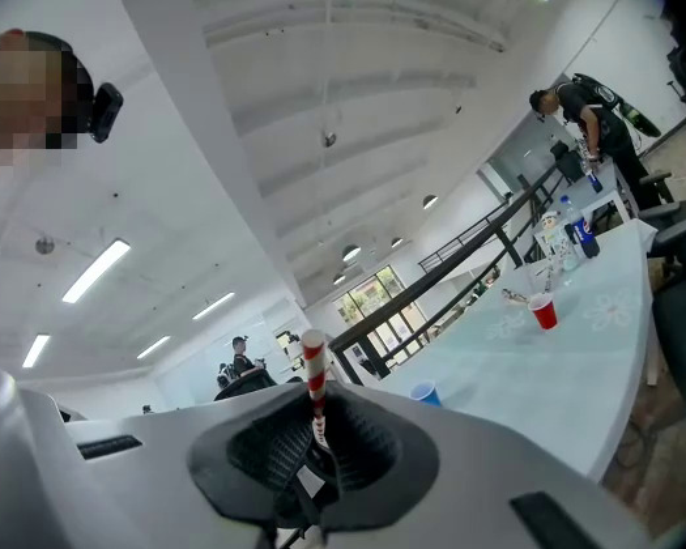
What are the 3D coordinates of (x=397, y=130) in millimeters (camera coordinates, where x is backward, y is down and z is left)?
(-3821, -3167, -1274)

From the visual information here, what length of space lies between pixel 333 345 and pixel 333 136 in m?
2.60

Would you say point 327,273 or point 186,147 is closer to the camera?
point 186,147

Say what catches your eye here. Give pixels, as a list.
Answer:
- red cup [541,313]
- straw [312,367]

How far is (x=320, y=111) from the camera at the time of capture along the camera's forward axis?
2591 mm

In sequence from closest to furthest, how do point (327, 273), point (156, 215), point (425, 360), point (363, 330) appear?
point (425, 360)
point (363, 330)
point (156, 215)
point (327, 273)

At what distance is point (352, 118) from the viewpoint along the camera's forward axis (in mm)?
3009

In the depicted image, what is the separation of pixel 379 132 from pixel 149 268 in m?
5.41

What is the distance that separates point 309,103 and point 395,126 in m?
2.17

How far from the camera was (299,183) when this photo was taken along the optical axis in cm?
373.2

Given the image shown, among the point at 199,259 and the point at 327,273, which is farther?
the point at 327,273

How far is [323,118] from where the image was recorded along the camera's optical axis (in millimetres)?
2714

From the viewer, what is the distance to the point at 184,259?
331.1 cm

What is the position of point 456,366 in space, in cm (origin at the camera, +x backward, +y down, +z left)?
(-63.3, 32.4, -41.6)

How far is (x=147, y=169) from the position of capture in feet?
5.36

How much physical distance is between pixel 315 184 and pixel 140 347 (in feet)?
22.29

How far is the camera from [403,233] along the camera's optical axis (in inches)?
272.06

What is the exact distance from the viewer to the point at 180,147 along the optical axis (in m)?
1.76
